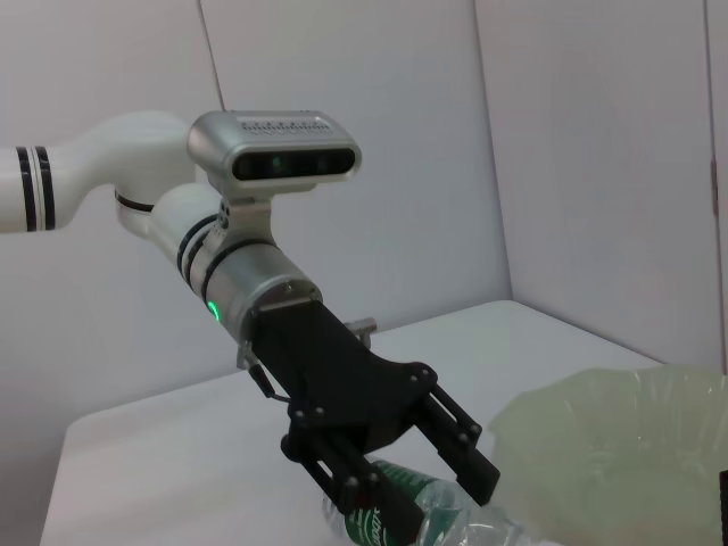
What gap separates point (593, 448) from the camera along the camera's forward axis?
1.797ft

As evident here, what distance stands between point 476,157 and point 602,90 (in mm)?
272

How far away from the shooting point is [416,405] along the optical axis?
0.367 meters

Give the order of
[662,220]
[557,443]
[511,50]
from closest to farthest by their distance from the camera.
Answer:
[557,443], [662,220], [511,50]

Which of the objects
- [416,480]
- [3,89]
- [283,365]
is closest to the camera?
[283,365]

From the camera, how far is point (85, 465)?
0.700 metres

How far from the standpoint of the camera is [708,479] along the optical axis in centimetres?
50.0

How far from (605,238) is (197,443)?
481 millimetres

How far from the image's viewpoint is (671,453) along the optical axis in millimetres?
535

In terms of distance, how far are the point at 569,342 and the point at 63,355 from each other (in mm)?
595

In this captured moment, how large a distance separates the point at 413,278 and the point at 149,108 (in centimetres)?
40.2

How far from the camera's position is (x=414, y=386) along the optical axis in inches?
14.38

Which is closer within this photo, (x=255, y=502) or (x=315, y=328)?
(x=315, y=328)

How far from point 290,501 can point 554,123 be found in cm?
49.8

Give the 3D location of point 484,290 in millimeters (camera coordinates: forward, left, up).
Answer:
(995, -162, -23)

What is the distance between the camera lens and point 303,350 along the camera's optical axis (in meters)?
0.368

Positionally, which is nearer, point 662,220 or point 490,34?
point 662,220

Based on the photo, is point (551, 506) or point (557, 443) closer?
point (551, 506)

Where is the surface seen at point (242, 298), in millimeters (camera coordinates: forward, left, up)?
(399, 75, -14)

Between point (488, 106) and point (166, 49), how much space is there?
0.412 metres

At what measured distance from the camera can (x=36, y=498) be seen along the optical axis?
851 mm

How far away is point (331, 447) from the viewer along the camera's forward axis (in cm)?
33.1

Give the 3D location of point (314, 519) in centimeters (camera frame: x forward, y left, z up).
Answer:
(54.2, 4.5, -19.1)
